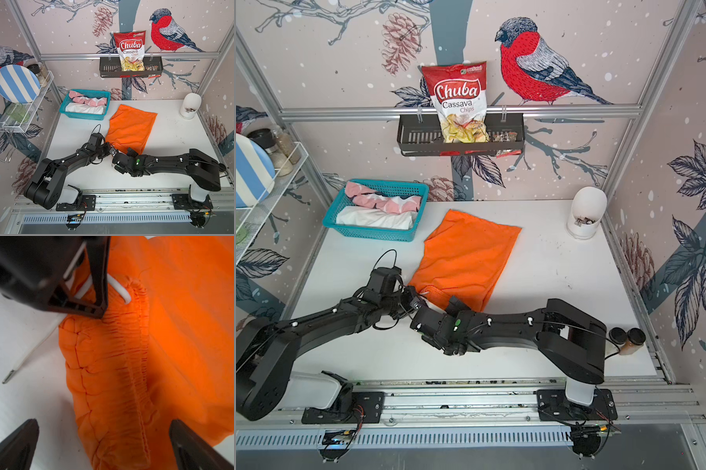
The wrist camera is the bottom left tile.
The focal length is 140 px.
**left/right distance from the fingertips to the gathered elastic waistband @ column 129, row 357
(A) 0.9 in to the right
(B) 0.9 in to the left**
A

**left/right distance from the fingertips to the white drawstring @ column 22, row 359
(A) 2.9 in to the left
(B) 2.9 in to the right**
A

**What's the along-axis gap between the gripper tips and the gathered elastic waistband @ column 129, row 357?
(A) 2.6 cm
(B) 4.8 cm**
B

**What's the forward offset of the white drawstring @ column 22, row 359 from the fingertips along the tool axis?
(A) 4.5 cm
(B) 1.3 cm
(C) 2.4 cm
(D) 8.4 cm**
A

